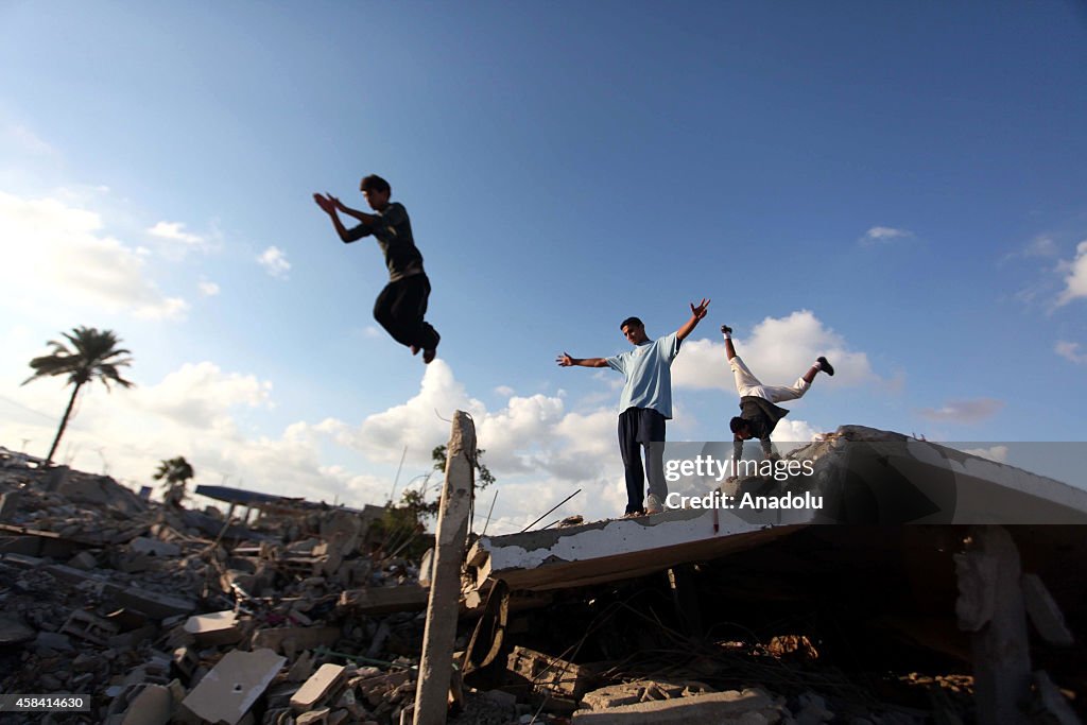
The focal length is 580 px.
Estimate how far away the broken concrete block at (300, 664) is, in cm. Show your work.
Edges: (311, 653), (289, 680)
Real size ≈ 37.6 cm
Apparent size = √((311 − 289)² + (680 − 653)²) = 35 px
Depth = focal length × real size ÷ apparent size = 580 × 37.6 ÷ 35 = 623.1 cm
